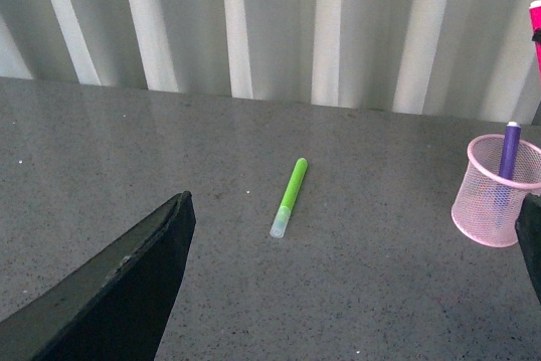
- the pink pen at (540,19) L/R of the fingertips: Right.
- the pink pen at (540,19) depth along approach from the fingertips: 26.5 centimetres.
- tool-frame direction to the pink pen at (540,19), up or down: Down.
